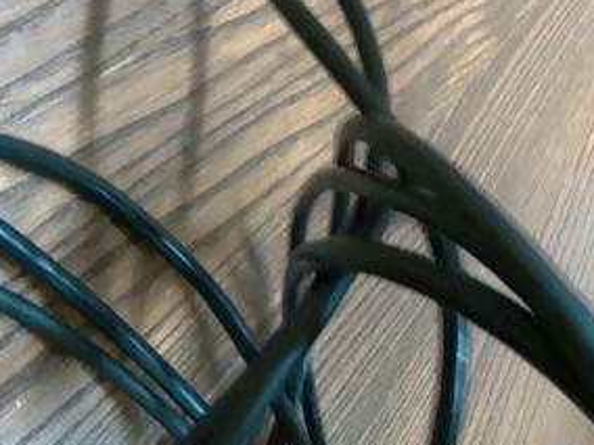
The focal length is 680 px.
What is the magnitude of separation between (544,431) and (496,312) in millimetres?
290

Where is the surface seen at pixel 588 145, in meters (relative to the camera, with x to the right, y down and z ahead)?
(0.181, -0.048, 0.403)

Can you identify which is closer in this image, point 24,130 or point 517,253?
point 517,253

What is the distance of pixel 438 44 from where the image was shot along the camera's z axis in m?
0.270

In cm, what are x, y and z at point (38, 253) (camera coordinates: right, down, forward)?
(-4.9, 0.6, 14.0)

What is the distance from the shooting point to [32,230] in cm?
14.2

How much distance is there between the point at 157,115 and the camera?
16.7cm

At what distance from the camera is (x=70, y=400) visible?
0.473ft

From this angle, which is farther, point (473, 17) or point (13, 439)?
point (473, 17)

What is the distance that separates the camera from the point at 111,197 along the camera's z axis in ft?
0.503

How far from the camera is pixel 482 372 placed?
28.0cm

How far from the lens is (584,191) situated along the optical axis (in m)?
0.392

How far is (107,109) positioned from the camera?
0.515 feet

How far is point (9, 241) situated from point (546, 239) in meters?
0.276

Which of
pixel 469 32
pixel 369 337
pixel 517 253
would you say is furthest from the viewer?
pixel 469 32

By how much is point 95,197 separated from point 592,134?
346 millimetres

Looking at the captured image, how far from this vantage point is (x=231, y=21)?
18.7cm

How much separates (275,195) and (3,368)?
84 millimetres

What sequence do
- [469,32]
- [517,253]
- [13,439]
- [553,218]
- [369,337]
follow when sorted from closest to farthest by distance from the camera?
[517,253]
[13,439]
[369,337]
[469,32]
[553,218]

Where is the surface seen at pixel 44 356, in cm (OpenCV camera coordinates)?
(-4.9, 2.7, 14.1)

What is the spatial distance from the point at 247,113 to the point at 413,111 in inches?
3.35

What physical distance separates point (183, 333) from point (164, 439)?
0.025 meters

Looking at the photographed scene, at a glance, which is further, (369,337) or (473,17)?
(473,17)
